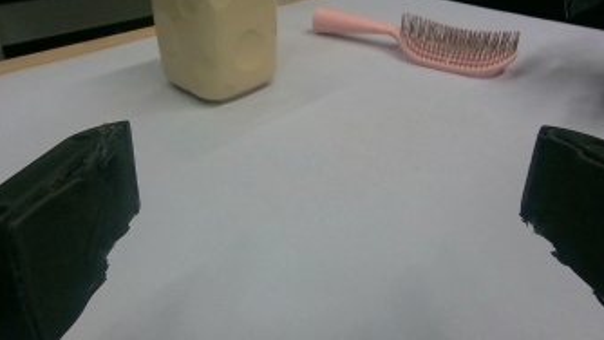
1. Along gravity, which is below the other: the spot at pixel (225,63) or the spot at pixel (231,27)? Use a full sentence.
Of the spot at pixel (225,63) and the spot at pixel (231,27), the spot at pixel (225,63) is lower.
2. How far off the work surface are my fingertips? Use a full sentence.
The fingertips are 0.092 metres off the work surface.
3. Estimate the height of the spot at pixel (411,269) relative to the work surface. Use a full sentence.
Relative to the work surface, the height of the spot at pixel (411,269) is 0.000 metres.
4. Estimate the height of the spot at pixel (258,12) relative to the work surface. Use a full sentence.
Measured up from the work surface, the spot at pixel (258,12) is at 0.071 metres.
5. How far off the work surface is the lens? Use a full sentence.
The camera is 0.156 metres above the work surface.
